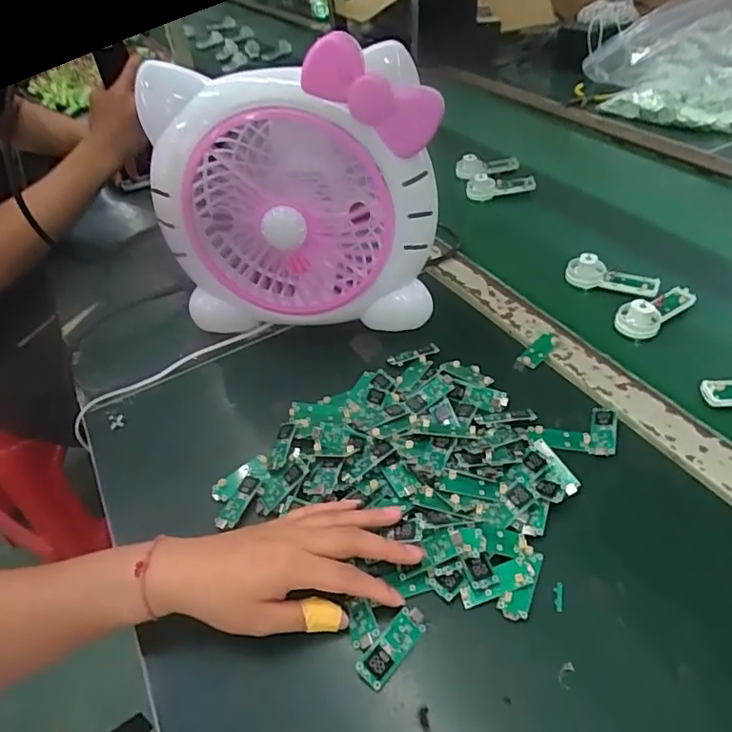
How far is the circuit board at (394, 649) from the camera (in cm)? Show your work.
Edges: (421, 613), (364, 681)
Actual size ~ 5.6 cm
Apparent size = sqrt((421 - 364)**2 + (681 - 613)**2) = 89 px
Focal length ~ 540 px
Depth = focal length * actual size / apparent size = 540 * 5.6 / 89 = 34.0 cm
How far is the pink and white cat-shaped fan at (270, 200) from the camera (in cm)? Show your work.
Edges: (136, 110), (444, 110)
Actual size ~ 29.1 cm
Apparent size = 444 - 136 = 308 px
Depth = focal length * actual size / apparent size = 540 * 29.1 / 308 = 51.0 cm
